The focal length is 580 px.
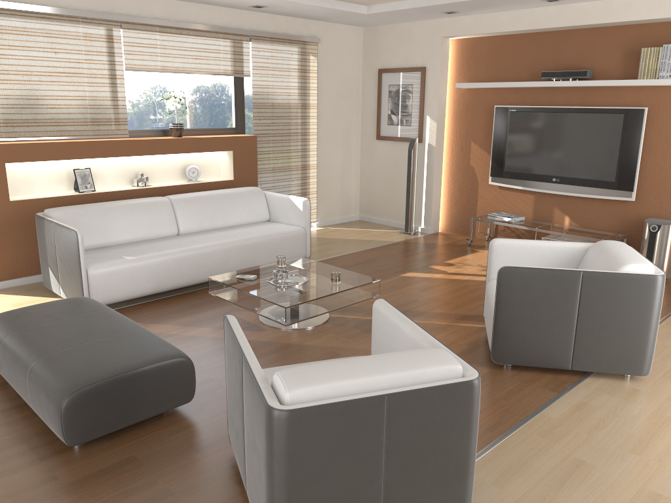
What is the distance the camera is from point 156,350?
2914 mm

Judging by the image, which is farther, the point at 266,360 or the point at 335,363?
the point at 266,360

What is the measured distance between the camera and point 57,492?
2.37m

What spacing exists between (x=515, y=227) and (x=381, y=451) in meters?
5.22

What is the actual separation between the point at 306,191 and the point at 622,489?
537 centimetres

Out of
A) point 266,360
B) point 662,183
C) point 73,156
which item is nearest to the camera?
point 266,360

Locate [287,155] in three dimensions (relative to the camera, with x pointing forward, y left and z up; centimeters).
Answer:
(696, 57, 115)

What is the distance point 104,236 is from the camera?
4.84m

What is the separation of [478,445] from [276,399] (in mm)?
1333

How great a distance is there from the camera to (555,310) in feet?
11.0

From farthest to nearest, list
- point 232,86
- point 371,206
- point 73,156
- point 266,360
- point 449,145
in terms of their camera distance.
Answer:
point 371,206
point 449,145
point 232,86
point 73,156
point 266,360

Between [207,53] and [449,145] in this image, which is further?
[449,145]

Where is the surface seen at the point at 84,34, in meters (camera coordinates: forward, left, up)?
(5.10, 2.21, 1.91)

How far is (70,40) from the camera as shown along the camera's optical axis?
5.03m

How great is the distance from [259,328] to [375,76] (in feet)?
14.7

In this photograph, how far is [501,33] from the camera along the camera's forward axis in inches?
245

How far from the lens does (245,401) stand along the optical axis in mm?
2117

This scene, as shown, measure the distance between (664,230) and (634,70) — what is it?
5.08ft

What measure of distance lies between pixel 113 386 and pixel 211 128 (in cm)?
431

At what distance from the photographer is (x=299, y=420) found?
176 centimetres

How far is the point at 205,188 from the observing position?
615 centimetres

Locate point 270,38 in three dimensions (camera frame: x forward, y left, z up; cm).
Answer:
(647, 73, 237)

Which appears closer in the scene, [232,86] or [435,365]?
[435,365]
